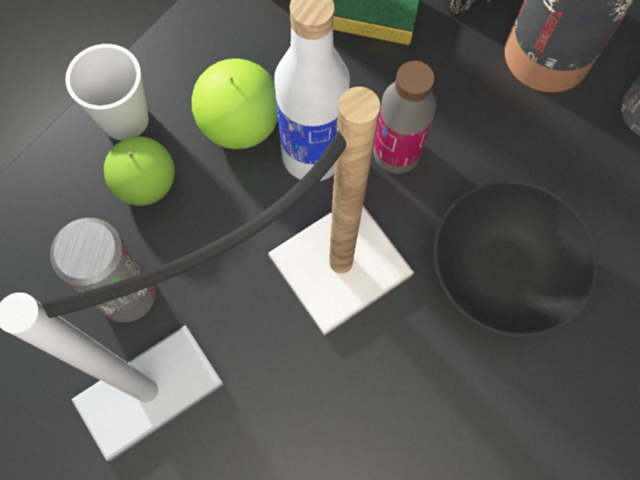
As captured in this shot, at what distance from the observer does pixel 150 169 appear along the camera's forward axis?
0.657m

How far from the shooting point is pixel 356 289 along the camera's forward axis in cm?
66.3

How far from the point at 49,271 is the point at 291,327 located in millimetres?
230

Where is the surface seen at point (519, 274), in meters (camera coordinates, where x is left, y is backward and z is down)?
(-0.184, -0.680, 0.032)

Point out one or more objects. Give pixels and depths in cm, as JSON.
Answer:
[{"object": "can", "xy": [100, 264], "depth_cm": 54.5}, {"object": "bottle", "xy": [309, 87], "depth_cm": 56.3}]

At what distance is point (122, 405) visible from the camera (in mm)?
629

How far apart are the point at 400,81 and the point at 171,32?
0.293 meters

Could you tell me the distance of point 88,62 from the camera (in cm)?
67.4

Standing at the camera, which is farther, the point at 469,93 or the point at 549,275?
the point at 469,93

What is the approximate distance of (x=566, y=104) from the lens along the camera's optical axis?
74.2 centimetres

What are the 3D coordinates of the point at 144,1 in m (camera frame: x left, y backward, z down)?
(0.392, -1.653, -0.533)

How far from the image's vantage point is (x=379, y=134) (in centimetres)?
67.2

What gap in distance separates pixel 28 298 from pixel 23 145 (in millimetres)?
1289

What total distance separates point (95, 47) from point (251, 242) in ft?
0.739

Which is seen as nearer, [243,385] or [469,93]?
[243,385]

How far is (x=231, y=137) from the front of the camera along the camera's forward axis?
67.3 cm

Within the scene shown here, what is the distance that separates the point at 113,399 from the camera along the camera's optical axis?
0.631 meters

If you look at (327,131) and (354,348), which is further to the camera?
(354,348)
